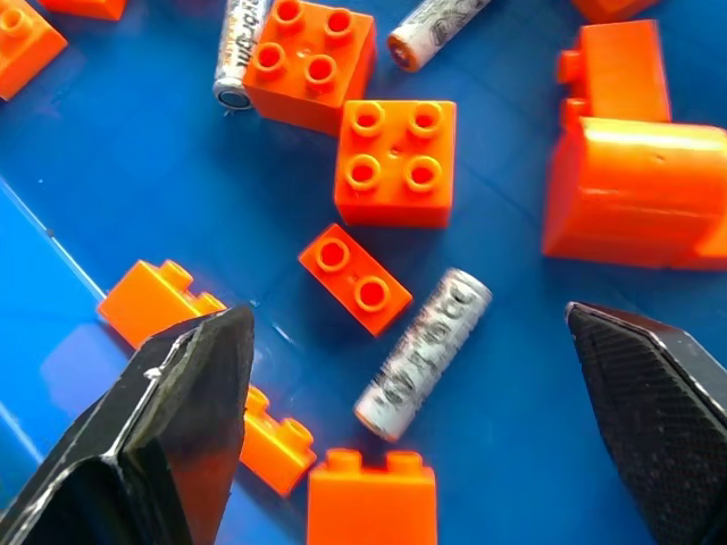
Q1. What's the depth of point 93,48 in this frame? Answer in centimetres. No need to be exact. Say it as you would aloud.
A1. Fifteen centimetres

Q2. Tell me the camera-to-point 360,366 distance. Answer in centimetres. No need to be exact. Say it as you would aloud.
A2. Twelve centimetres

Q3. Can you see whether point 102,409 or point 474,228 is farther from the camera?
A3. Point 474,228

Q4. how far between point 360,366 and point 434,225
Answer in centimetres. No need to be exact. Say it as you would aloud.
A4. Four centimetres

